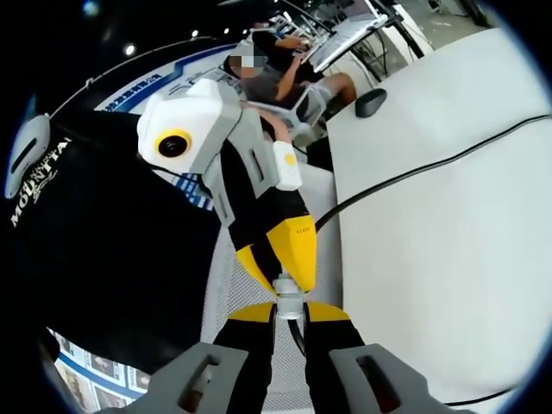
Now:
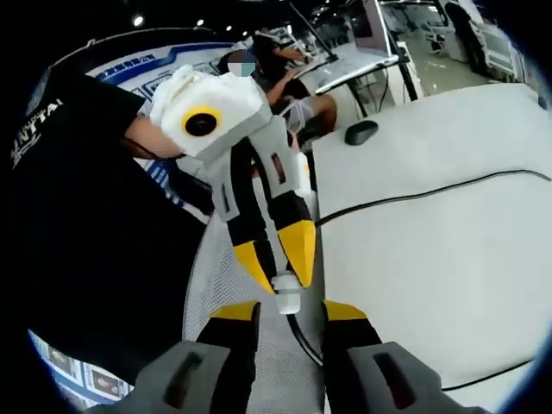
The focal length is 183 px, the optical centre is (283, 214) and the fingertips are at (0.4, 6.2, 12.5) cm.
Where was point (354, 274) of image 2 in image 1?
[375, 264]
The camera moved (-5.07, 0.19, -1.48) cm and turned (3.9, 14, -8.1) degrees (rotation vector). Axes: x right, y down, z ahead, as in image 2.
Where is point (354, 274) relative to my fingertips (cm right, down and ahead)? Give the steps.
In image 1: (375, 264)
Lens distortion: large, but it mostly cancels out here
With the camera's turn undone = (375, 264) rotated by (-3.9, -14, 8.1) degrees = (318, 282)
Parallax in x = 318 - 354 = -36 px
Pixels from centre = 318 - 283 = 35 px
Depth = (focal length × move right - pixels from centre × move ahead) / parallax = (183 × (-5.07) - 35 × (-1.48)) / (-36) = (-927.81 - (-51.8)) / (-36) = -876.01 / (-36) = 24.3 cm
Right of the camera ≈ 10.4 cm
Down from the camera ≈ 8.8 cm
Offset = (right, down, depth) - fingertips = (10.4, 8.8, 24.3) - (0.4, 6.2, 12.5) = (10.0, 2.6, 11.8) cm
Is that point where the fingertips would close? no
